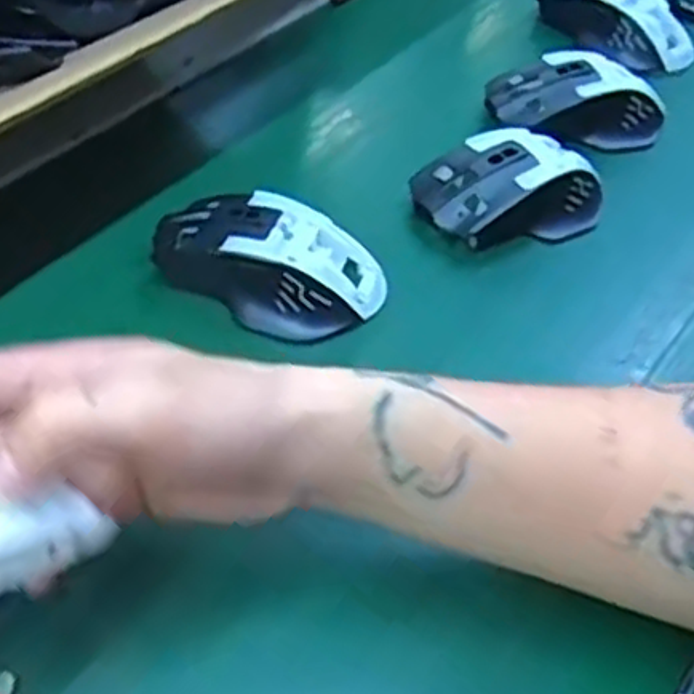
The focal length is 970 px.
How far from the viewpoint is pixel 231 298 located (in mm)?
463

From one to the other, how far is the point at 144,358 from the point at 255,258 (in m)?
0.159

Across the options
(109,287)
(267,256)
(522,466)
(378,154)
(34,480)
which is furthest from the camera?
(378,154)

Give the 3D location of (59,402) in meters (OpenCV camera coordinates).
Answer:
(-0.081, 0.015, 0.269)

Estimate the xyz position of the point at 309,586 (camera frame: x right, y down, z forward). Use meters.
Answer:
(-0.016, 0.097, 0.405)

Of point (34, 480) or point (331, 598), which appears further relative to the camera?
point (331, 598)

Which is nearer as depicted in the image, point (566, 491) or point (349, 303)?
point (566, 491)

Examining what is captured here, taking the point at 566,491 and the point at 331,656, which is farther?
the point at 331,656

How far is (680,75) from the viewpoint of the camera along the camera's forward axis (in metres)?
0.662

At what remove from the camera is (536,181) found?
0.516m

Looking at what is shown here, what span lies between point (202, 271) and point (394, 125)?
263 millimetres

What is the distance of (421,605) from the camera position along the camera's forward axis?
1.330 ft

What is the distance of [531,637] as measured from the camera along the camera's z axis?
1.311 feet

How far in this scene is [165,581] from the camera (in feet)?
1.316

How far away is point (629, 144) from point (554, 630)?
32.0cm

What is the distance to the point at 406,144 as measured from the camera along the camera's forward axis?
2.161 feet

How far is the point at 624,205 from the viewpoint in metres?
0.563

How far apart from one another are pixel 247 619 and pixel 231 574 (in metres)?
0.019

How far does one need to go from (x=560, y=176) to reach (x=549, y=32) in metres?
0.197

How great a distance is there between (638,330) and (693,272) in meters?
0.061

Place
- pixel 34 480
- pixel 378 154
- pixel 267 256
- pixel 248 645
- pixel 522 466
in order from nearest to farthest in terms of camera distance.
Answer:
pixel 34 480
pixel 522 466
pixel 248 645
pixel 267 256
pixel 378 154

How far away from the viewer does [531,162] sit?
520 millimetres

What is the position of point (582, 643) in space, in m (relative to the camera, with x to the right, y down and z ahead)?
(0.091, 0.114, 0.397)
